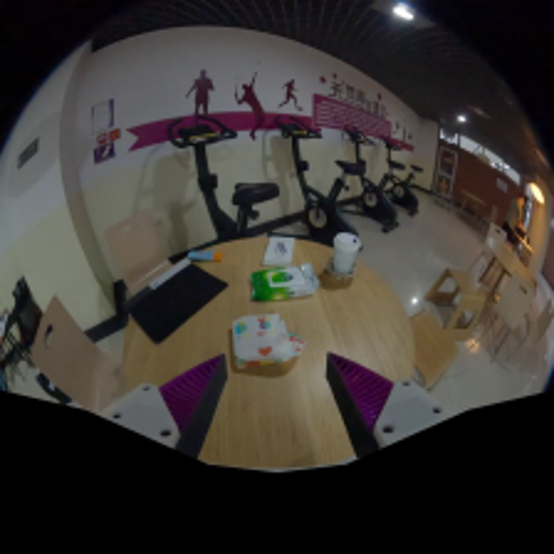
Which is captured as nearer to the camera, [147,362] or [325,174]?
[147,362]

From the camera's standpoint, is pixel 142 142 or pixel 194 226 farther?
pixel 194 226

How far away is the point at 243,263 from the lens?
840 millimetres

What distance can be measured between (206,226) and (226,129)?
1113mm

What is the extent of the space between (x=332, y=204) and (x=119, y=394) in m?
2.329

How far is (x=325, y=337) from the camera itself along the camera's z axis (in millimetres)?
571

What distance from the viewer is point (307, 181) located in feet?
9.376

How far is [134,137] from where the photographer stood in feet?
4.025

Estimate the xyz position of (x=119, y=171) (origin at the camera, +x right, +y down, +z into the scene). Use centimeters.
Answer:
(-136.6, -90.6, 132.2)

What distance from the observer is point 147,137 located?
1.310 meters

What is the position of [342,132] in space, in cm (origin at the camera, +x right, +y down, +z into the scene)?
(103.1, -227.3, 274.8)

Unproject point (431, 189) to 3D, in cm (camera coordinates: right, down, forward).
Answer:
(522.5, -294.6, 545.9)

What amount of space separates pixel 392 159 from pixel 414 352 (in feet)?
17.541

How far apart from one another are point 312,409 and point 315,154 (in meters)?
3.064

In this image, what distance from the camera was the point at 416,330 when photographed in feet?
3.240

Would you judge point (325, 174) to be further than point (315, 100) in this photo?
Yes

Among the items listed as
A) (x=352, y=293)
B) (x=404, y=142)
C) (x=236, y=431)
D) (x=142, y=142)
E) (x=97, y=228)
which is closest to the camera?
(x=236, y=431)

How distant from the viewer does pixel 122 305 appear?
1560 mm

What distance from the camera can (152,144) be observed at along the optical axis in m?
1.387

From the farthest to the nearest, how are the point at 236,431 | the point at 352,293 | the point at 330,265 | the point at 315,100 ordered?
the point at 315,100 > the point at 330,265 > the point at 352,293 > the point at 236,431

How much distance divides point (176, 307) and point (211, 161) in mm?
1798

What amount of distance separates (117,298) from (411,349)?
2.211 meters

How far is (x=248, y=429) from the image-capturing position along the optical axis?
0.375 meters
